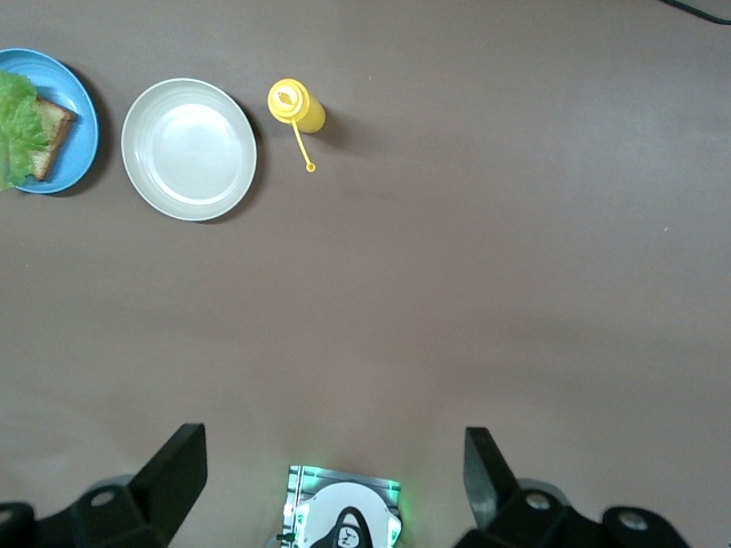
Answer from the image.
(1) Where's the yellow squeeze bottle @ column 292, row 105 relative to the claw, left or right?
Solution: left
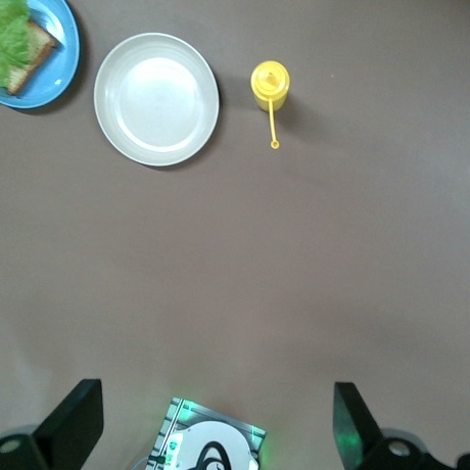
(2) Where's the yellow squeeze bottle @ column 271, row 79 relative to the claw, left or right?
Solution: right
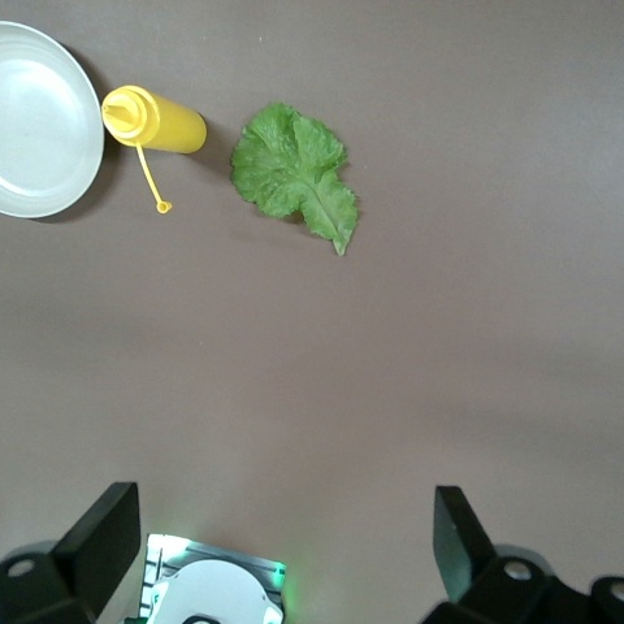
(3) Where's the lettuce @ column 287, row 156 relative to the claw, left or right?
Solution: left
